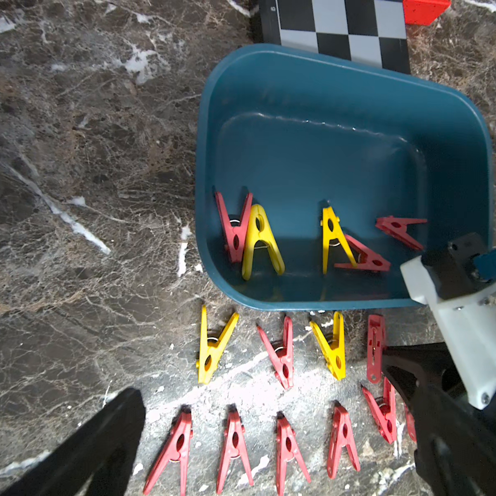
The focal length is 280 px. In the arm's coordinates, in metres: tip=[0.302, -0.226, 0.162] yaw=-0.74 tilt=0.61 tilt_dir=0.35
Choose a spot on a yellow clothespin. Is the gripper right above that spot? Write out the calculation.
Yellow clothespin: pixel (211, 352)
Where the gripper would land: (221, 316)
Offset right in the image ≈ -0.010 m
Offset up in the image ≈ -0.024 m
Image right, in the arm's axes = (cos(yaw), sin(yaw)) = (cos(-0.74), sin(-0.74)) = (0.738, -0.674)
Image up, in the arm's axes = (-sin(yaw), cos(yaw)) = (0.674, 0.738)
Move = offset right * image right + offset up * image up = -0.010 * (0.738, -0.674) + (-0.024) * (0.674, 0.738) = (-0.024, -0.011) m
Target = tip + move = (0.302, -0.226) + (-0.024, -0.011) = (0.278, -0.237) m
Distance to move = sqrt((-0.024)^2 + (-0.011)^2) = 0.026 m
Lined up (within 0.02 m)? 0.026 >= 0.02, so no
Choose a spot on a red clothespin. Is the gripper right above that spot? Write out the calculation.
Red clothespin: pixel (178, 443)
Where the gripper would land: (221, 316)
Offset right in the image ≈ -0.034 m
Offset up in the image ≈ -0.089 m
Image right, in the arm's axes = (cos(yaw), sin(yaw)) = (cos(-0.74), sin(-0.74)) = (0.738, -0.674)
Image up, in the arm's axes = (-sin(yaw), cos(yaw)) = (0.674, 0.738)
Move = offset right * image right + offset up * image up = -0.034 * (0.738, -0.674) + (-0.089) * (0.674, 0.738) = (-0.085, -0.043) m
Target = tip + move = (0.302, -0.226) + (-0.085, -0.043) = (0.217, -0.269) m
Distance to move = sqrt((-0.085)^2 + (-0.043)^2) = 0.095 m
Lined up (within 0.02 m)? 0.095 >= 0.02, so no
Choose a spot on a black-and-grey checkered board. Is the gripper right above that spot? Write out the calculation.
Black-and-grey checkered board: pixel (352, 29)
Where the gripper would land: (221, 316)
Offset right in the image ≈ 0.108 m
Offset up in the image ≈ 0.234 m
Image right, in the arm's axes = (cos(yaw), sin(yaw)) = (cos(-0.74), sin(-0.74)) = (0.738, -0.674)
Image up, in the arm's axes = (-sin(yaw), cos(yaw)) = (0.674, 0.738)
Move = offset right * image right + offset up * image up = 0.108 * (0.738, -0.674) + 0.234 * (0.674, 0.738) = (0.237, 0.100) m
Target = tip + move = (0.302, -0.226) + (0.237, 0.100) = (0.539, -0.126) m
Distance to move = sqrt(0.237^2 + 0.100^2) = 0.257 m
Lined up (within 0.02 m)? 0.257 >= 0.02, so no
